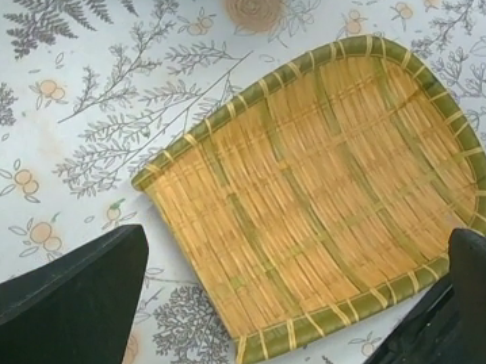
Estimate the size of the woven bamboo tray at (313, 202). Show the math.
Actual size: about 20.5 cm
Edge pixels: (195, 269), (462, 113)
Size in pixels = sqrt((462 - 195)^2 + (269 - 113)^2) = 309 px
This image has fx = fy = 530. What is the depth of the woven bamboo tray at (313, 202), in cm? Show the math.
Distance = focal length * actual size / size in pixels = 530 * 20.5 / 309 = 35.2 cm
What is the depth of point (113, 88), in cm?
35.1
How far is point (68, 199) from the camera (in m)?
0.33
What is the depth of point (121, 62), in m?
0.36
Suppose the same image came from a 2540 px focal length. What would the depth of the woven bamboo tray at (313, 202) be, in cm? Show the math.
Distance = focal length * actual size / size in pixels = 2540 * 20.5 / 309 = 168.5 cm
